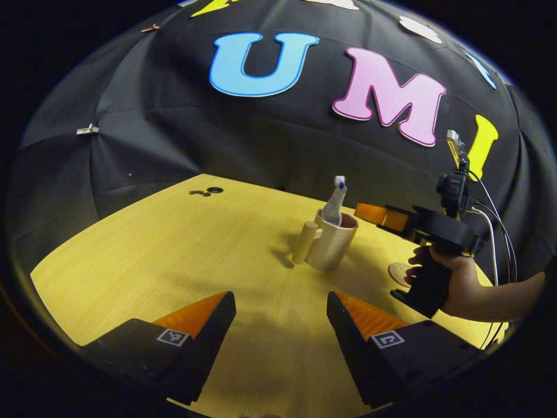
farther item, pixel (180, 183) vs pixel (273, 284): pixel (180, 183)
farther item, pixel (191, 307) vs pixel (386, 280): pixel (386, 280)
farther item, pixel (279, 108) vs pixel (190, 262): pixel (279, 108)
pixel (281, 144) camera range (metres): 0.522
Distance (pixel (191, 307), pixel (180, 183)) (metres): 0.515
